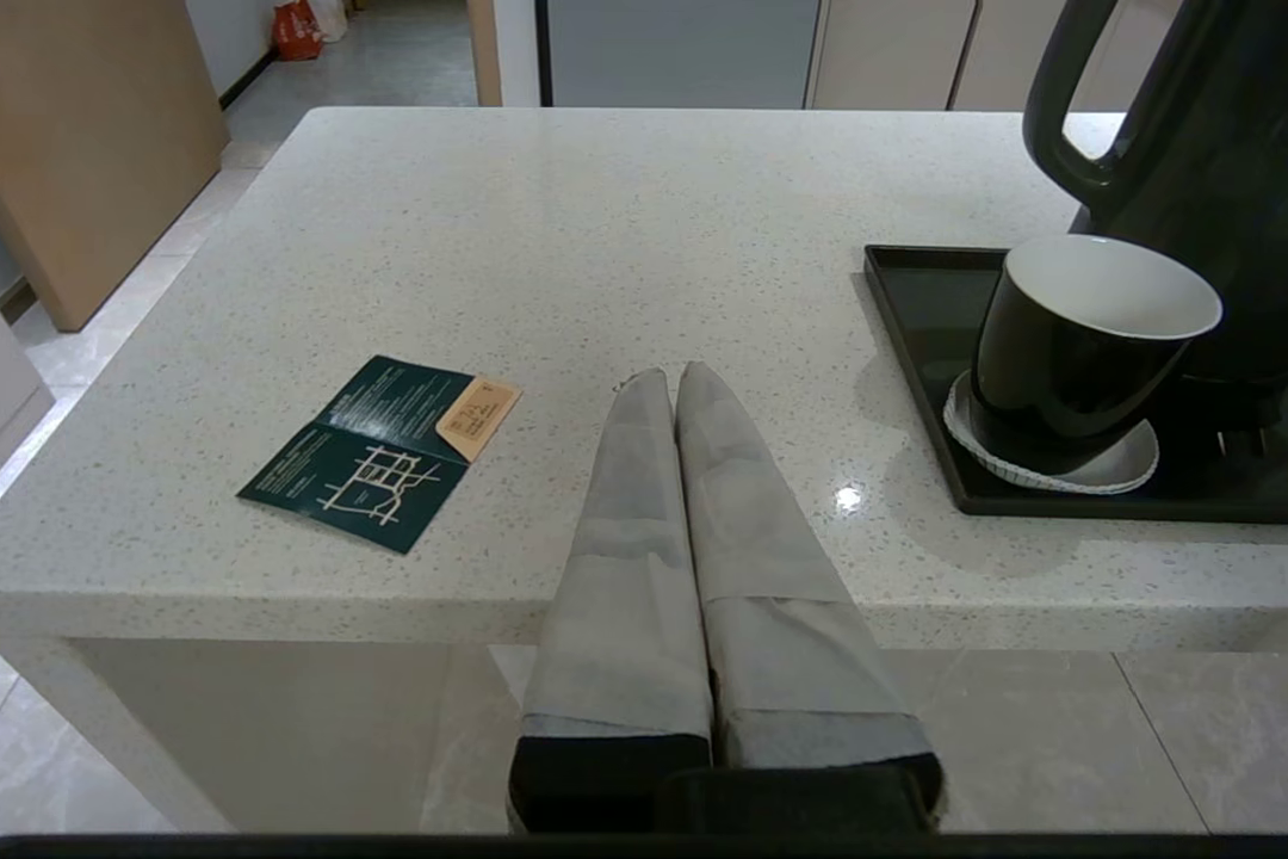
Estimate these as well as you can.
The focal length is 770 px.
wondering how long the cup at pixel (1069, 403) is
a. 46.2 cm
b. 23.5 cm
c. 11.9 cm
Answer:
c.
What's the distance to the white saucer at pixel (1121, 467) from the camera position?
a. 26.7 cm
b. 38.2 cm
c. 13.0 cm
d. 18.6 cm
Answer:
b.
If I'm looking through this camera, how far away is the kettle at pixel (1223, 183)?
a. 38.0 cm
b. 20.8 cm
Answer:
a.
